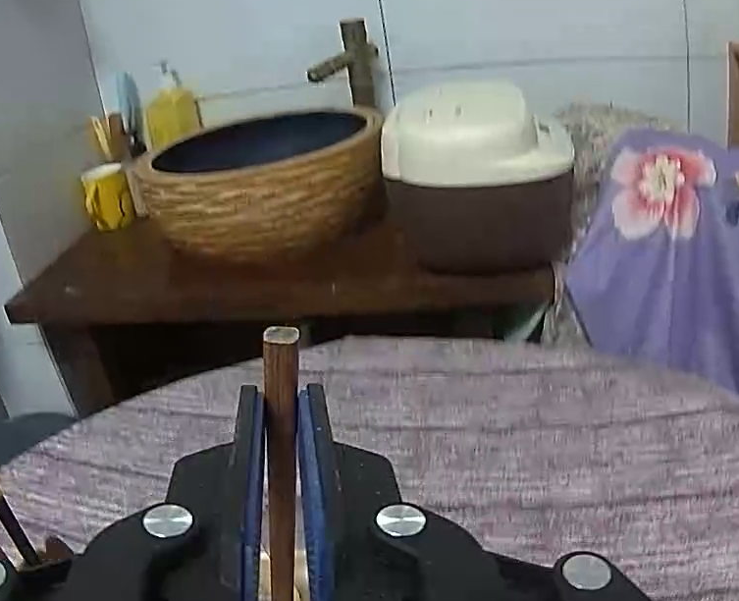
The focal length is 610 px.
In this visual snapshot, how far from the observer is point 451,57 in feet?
3.375

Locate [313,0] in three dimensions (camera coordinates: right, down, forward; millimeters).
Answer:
(-89, -538, 990)

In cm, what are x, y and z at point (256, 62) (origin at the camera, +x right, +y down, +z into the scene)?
(-20.4, -44.5, 105.2)

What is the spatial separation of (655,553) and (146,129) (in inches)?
41.76

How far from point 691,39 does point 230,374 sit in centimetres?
102.5

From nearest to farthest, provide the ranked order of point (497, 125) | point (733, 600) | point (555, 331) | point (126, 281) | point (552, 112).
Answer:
point (733, 600) → point (497, 125) → point (555, 331) → point (126, 281) → point (552, 112)

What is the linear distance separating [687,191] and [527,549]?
0.474 meters

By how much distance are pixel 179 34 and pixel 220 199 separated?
514mm

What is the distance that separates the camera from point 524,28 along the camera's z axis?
992mm

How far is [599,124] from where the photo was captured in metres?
0.869

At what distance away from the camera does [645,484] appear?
0.399m

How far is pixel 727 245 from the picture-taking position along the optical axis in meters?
0.628

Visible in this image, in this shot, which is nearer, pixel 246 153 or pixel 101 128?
pixel 246 153

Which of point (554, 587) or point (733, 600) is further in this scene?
point (733, 600)

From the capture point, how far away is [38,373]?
3.120ft

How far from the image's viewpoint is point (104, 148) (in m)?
1.078

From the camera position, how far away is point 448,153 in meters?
0.629

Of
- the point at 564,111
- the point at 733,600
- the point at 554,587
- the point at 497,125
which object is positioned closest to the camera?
the point at 554,587

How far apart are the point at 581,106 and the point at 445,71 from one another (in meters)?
0.259

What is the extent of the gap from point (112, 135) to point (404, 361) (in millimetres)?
816

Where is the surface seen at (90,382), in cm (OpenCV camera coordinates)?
(-44.1, 13.9, 88.9)

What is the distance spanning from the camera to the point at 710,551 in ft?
1.094

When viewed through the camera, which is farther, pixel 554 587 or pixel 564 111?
pixel 564 111
